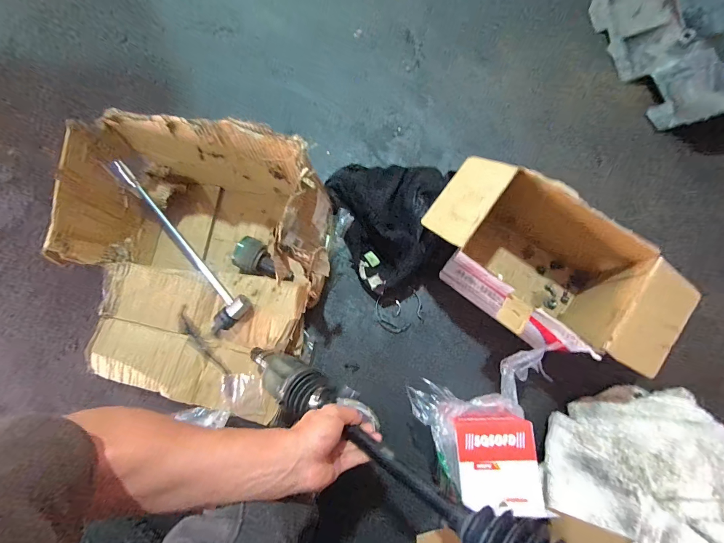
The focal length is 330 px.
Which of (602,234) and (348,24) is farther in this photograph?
(348,24)

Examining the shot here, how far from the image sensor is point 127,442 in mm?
296

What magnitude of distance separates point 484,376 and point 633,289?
12.01 inches

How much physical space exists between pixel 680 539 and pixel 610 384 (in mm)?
277

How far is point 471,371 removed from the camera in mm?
706

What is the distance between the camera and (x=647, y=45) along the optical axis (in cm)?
86.9

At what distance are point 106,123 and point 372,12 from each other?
769mm

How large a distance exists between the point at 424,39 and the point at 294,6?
1.337 feet

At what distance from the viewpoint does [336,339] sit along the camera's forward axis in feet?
2.435

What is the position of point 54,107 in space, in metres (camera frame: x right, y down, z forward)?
(-1.078, -0.571, 1.158)

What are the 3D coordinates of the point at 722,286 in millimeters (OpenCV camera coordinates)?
(850, 38, 796)

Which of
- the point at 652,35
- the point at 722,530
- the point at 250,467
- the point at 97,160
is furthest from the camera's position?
the point at 652,35

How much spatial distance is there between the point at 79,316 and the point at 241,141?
602mm

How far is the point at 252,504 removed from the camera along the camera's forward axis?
1.080 ft

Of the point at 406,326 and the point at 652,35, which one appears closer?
the point at 406,326

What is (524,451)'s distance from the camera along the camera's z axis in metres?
0.483

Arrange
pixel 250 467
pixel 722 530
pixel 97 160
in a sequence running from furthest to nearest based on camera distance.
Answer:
pixel 97 160
pixel 722 530
pixel 250 467

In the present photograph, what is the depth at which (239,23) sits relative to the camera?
971 millimetres

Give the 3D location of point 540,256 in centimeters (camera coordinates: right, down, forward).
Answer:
(39.0, -3.2, 73.4)

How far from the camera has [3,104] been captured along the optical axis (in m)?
1.050

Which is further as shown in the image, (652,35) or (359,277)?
(652,35)

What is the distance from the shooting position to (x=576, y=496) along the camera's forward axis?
0.549 metres

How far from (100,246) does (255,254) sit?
11.64 inches
